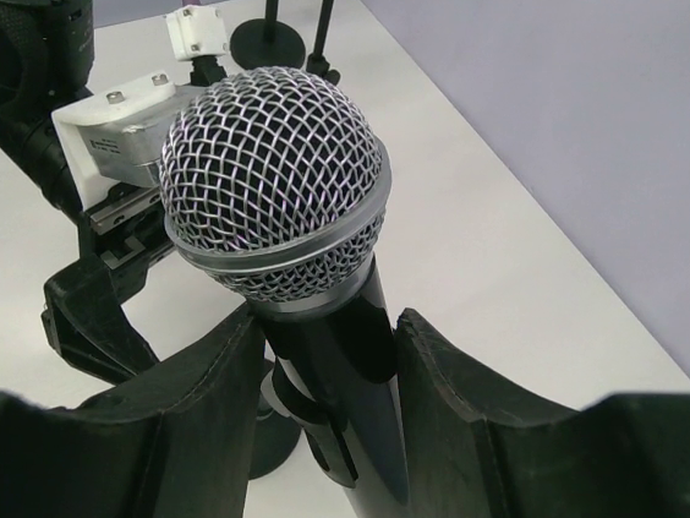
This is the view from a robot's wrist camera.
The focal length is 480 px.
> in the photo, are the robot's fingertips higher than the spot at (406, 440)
yes
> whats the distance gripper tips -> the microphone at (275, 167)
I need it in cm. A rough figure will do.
6
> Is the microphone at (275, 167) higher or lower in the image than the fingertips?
higher
